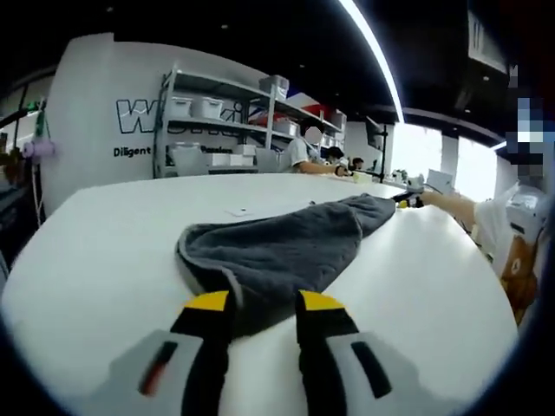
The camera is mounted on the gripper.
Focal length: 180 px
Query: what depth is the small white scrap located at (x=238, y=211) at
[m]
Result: 0.390 metres
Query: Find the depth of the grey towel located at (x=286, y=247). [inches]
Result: 8.6 inches
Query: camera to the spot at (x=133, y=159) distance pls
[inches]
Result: 69.3 inches
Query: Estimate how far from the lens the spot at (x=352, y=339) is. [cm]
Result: 6.4 centimetres
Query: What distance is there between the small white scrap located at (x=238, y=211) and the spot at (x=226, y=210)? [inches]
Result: 1.1 inches
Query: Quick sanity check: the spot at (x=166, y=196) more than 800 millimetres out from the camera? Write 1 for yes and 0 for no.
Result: 0
